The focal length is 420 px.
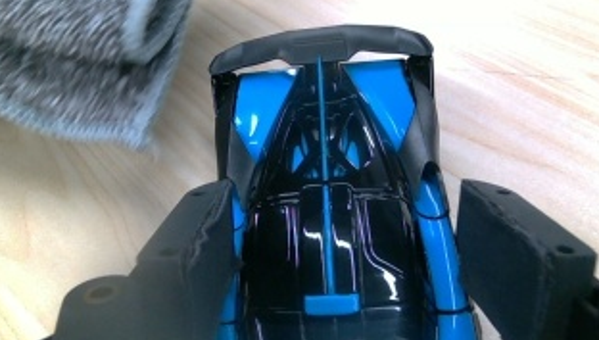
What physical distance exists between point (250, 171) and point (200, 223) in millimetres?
24

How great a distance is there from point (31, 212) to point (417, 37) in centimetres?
14.1

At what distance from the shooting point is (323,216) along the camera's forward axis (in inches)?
3.43

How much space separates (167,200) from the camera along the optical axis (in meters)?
0.145

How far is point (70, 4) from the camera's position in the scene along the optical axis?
0.378ft

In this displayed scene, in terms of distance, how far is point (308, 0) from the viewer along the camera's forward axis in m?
0.196

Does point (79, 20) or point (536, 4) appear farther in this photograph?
point (536, 4)

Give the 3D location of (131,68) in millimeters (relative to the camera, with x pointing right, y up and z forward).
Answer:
(-47, 28, 118)

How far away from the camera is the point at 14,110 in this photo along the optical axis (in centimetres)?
12.1

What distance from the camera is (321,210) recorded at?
0.288 feet

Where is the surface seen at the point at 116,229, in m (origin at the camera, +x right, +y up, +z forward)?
(-0.062, -0.020, 0.141)

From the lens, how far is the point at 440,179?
9.3 centimetres

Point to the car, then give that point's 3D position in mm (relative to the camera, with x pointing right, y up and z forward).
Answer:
[335,273], at (7, -21, 82)

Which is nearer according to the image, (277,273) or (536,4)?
(277,273)

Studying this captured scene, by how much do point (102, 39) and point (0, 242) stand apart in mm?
85

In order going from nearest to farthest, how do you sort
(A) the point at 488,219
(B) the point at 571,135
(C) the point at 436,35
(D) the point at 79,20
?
(A) the point at 488,219 < (D) the point at 79,20 < (B) the point at 571,135 < (C) the point at 436,35

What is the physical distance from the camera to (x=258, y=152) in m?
0.098

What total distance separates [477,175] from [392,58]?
56mm
